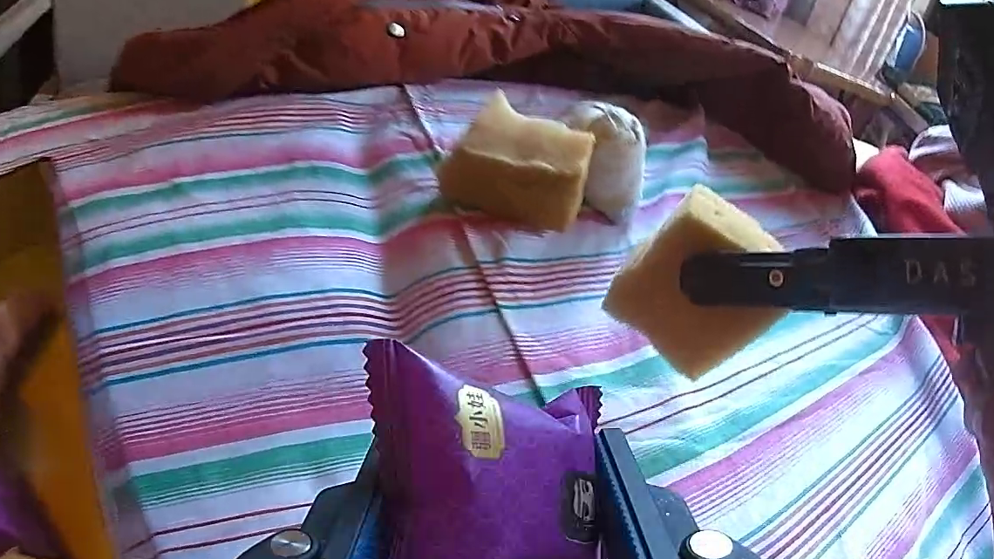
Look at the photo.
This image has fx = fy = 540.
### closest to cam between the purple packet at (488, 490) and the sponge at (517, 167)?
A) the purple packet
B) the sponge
A

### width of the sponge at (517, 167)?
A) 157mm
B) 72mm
B

